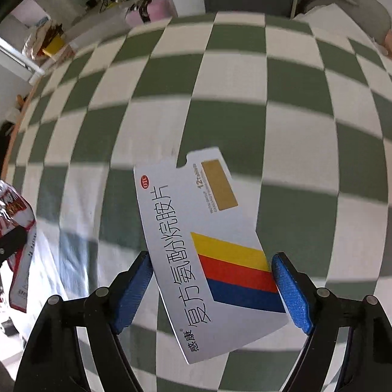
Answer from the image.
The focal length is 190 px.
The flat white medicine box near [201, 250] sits 4.3 inches from the camera.
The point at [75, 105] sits 8.7 inches from the camera.
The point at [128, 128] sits 7.4 inches from the camera.
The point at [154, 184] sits 4.9 inches from the camera.
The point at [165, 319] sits 5.8 inches from the camera.
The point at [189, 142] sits 6.7 inches from the camera.
